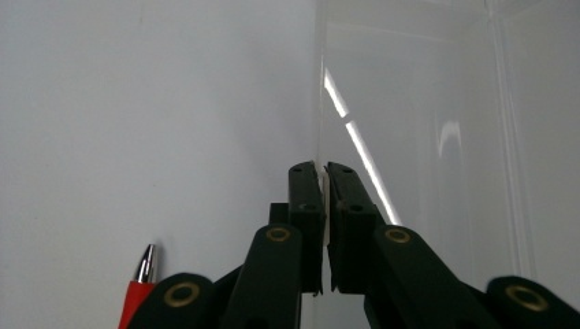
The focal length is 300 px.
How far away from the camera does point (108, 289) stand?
0.439 feet

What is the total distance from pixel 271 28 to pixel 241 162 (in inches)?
3.53

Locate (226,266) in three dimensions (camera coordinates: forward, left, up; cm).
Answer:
(14.2, 3.0, -4.9)

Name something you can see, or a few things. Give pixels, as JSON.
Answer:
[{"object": "box", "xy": [424, 103]}]

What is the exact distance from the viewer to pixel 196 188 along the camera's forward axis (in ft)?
0.496

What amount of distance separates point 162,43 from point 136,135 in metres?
0.059

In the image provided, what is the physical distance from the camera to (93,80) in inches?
6.42

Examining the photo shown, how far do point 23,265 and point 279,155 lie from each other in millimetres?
128

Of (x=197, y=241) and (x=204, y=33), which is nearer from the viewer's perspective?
(x=197, y=241)

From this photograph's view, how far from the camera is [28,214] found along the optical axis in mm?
140

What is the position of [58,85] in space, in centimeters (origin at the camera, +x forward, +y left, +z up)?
(16.0, 12.6, 4.3)

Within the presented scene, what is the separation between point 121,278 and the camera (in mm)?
136

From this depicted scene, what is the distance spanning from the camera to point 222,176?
0.155m

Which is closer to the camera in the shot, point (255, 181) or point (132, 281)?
point (132, 281)

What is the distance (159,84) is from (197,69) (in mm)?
23

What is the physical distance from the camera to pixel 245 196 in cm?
15.3

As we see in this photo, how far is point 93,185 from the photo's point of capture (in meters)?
0.147

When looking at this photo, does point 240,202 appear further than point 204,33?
No
